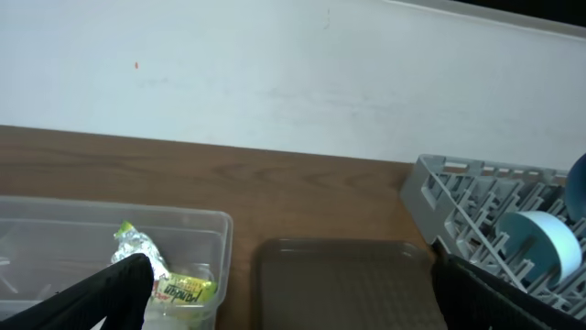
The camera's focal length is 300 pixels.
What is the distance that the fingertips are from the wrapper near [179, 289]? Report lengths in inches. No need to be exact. around 13 in
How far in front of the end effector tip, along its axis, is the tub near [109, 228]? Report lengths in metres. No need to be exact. around 0.23 m
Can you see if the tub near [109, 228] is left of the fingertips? yes
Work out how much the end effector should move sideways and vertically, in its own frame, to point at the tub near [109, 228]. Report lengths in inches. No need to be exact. 9 in to the left / 7 in down
